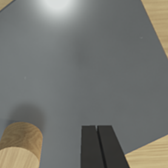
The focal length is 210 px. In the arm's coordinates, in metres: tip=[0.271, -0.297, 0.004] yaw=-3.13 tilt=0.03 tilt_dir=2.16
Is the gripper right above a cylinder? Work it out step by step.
Cylinder: at (19, 151)
Spot straight below the gripper: (85, 84)
Gap right in the picture ≈ -0.036 m
Gap up in the picture ≈ -0.029 m
Picture right, in the arm's axes = (cos(yaw), sin(yaw)) = (cos(-3.13), sin(-3.13)) = (-1.000, -0.012)
Picture up, in the arm's axes = (-sin(yaw), cos(yaw)) = (0.012, -1.000)
Move = gap right × picture right + gap up × picture up = -0.036 × (-1.000, -0.012) + (-0.029) × (0.012, -1.000) = (0.036, 0.029) m
Target = tip + move = (0.271, -0.297) + (0.036, 0.029) = (0.307, -0.268) m
Distance to move = √(0.036² + 0.029²) = 0.046 m
Lined up (within 0.02 m)? 0.046 ≥ 0.02, so no
